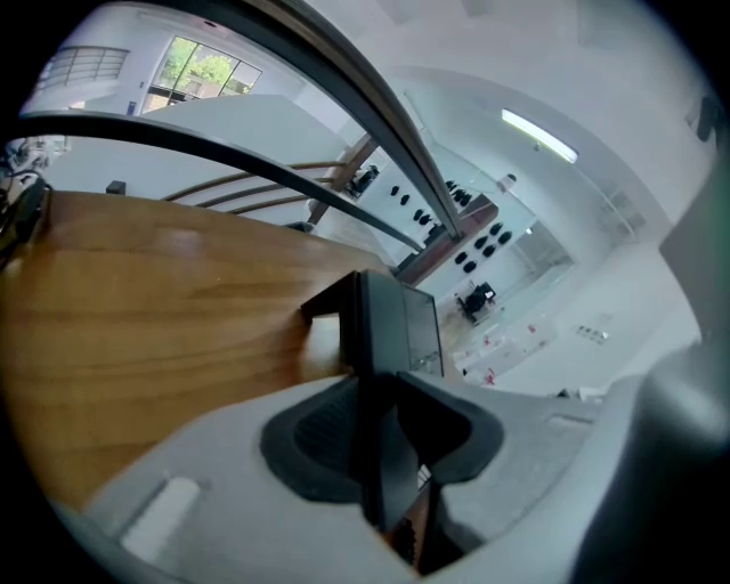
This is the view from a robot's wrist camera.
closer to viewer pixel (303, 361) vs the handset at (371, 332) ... handset at (371, 332)
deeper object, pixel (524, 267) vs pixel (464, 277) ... pixel (524, 267)
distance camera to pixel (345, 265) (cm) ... 33.2
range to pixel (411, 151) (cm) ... 33.3
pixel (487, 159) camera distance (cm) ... 234.9
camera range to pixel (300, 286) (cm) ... 21.5
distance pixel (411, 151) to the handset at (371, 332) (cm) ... 42.7
